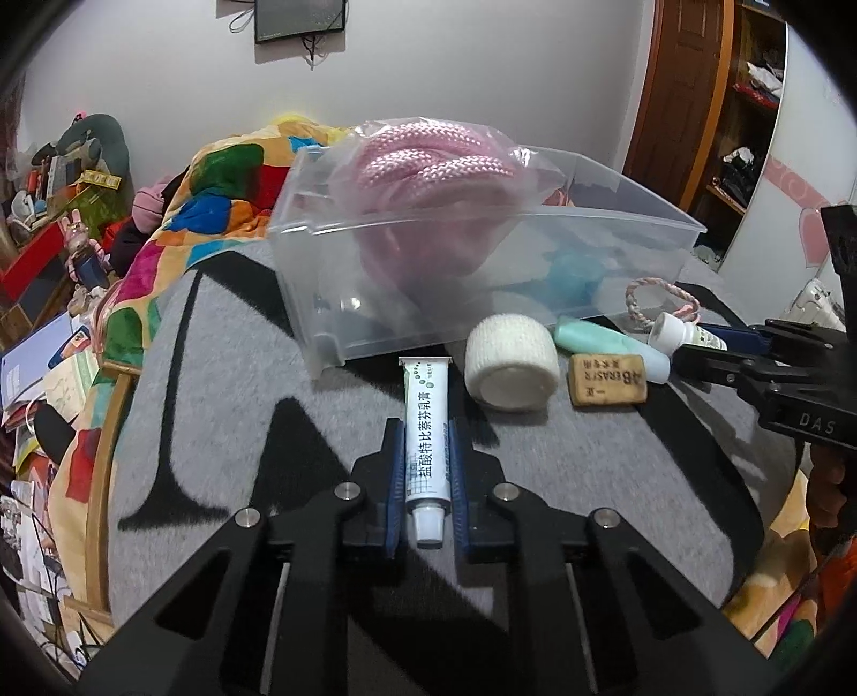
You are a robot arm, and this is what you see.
What gripper opening do I need for the white tape roll? [meters] Digits only. -> 0.036
Tell me which of the small white bottle near (x=670, y=332) and the white tape roll sits nearer to the lens. -> white tape roll
Distance of the white ointment tube from the lens? [meters] Digits only. -> 0.111
